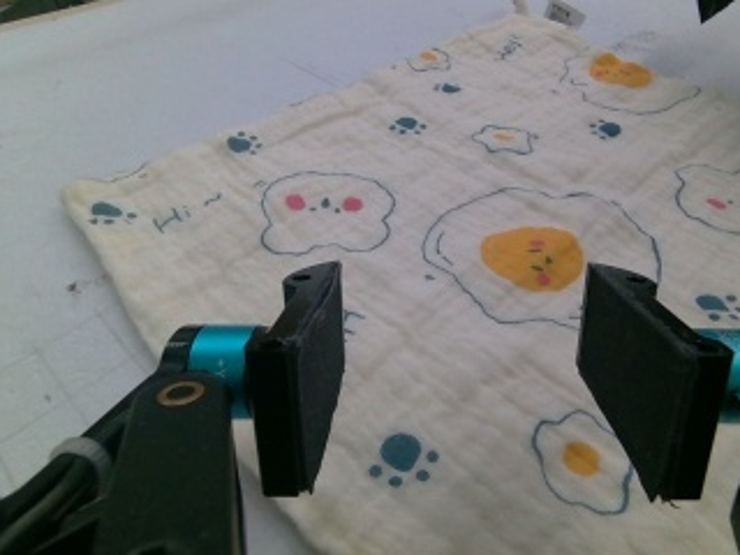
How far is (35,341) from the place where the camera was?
0.547 ft

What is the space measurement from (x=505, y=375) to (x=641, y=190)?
12.0cm

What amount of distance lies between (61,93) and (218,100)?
84 mm

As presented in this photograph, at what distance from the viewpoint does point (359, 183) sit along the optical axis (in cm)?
21.8

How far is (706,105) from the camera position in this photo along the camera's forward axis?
26.1cm

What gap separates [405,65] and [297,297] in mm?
245

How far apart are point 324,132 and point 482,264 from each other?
0.363ft

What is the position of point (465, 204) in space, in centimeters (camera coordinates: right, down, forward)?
(4.0, -3.0, 20.7)

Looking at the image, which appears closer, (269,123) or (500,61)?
(269,123)

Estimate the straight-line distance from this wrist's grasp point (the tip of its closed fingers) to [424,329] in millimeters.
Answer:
53

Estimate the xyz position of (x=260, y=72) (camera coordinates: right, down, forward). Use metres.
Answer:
(-0.061, -0.116, 0.290)

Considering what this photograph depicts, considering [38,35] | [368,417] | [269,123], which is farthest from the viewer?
[38,35]

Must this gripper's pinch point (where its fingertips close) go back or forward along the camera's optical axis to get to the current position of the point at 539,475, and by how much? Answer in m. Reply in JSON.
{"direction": "forward", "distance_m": 0.018}

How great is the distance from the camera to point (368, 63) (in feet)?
0.973

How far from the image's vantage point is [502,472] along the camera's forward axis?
13.1 cm

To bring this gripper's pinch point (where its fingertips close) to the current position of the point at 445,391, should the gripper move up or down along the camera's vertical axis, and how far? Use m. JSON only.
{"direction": "down", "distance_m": 0.027}

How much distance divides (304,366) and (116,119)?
0.235 meters

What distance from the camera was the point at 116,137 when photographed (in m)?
0.247

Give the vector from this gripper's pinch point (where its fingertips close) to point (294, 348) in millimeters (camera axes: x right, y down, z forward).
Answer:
(-30, 3, -40)

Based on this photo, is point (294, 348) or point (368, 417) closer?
point (294, 348)

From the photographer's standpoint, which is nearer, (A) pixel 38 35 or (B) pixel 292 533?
(B) pixel 292 533

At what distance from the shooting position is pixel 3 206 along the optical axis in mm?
213

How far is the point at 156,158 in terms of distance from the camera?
9.23 inches

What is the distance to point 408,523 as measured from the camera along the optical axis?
0.124 metres

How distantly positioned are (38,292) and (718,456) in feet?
0.720

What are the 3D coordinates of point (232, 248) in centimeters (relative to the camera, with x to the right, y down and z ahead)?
(-5.1, -1.1, 19.3)

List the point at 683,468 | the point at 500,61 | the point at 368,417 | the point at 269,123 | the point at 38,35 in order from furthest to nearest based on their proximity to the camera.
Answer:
1. the point at 38,35
2. the point at 500,61
3. the point at 269,123
4. the point at 368,417
5. the point at 683,468
